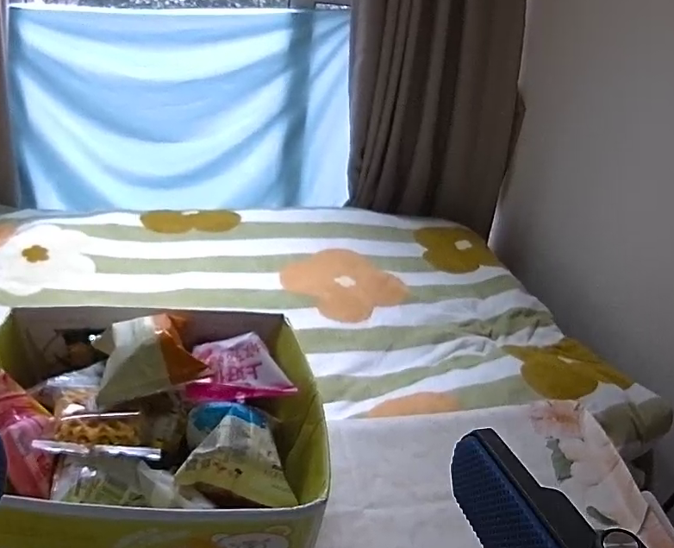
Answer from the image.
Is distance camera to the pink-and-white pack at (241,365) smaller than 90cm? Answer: yes
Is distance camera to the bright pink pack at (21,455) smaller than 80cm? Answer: yes
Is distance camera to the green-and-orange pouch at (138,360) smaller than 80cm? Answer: yes
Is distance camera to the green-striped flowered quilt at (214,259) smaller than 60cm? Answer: no
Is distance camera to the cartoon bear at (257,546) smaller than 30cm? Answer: no
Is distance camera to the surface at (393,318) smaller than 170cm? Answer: yes
